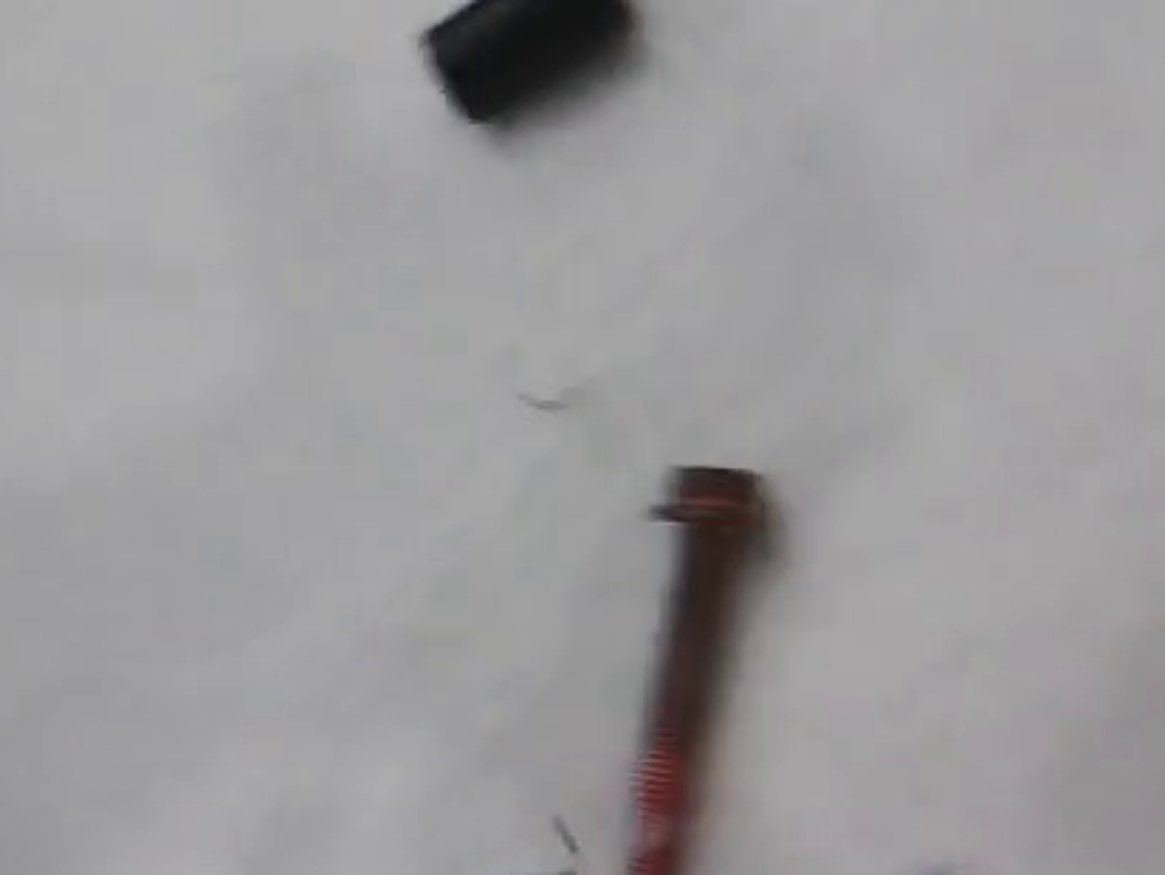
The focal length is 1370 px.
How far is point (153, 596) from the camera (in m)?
0.262
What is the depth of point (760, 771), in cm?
21.0
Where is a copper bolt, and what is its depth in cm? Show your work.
Location: (717, 503)
Edge pixels: (683, 857), (712, 468)
Size in pixels = sqrt((712 - 683)^2 + (857 - 468)^2) = 390 px
Actual size: about 6.1 cm
Depth = focal length * actual size / size in pixels = 1370 * 6.1 / 390 = 21.4 cm
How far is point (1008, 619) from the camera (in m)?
0.193
